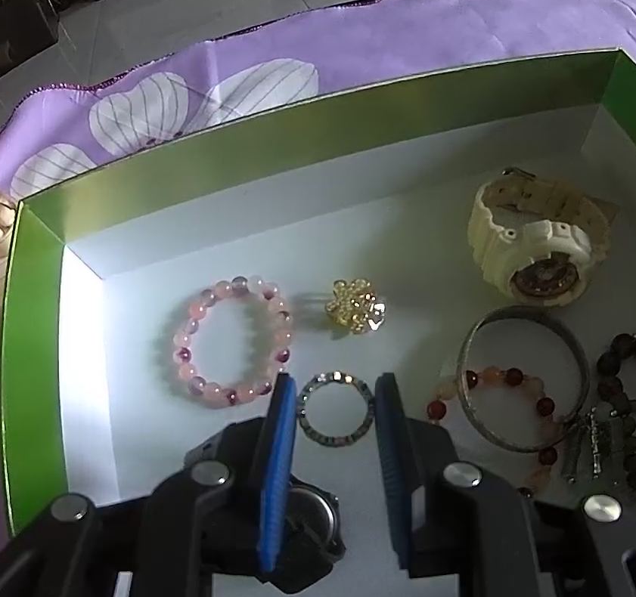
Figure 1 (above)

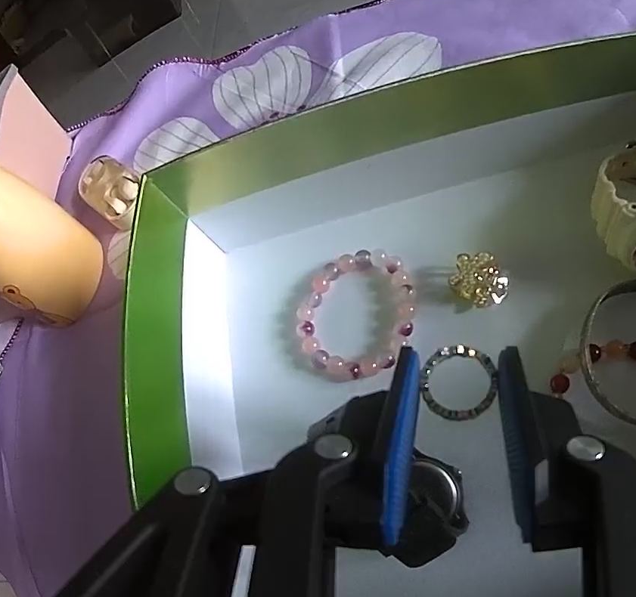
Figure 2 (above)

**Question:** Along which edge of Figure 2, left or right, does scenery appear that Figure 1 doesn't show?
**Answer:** left

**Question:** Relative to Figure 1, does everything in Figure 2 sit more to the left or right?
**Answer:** right

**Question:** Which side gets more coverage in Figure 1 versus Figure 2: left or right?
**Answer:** right

